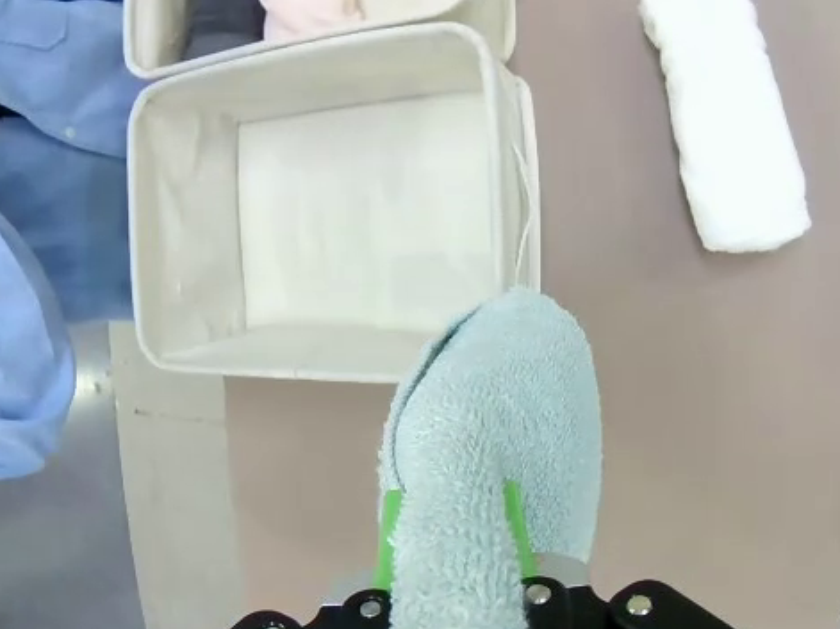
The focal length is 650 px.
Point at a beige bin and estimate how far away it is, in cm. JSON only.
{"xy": [334, 191], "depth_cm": 54.5}
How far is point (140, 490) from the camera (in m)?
1.89
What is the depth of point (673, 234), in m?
0.45
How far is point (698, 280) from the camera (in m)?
0.45
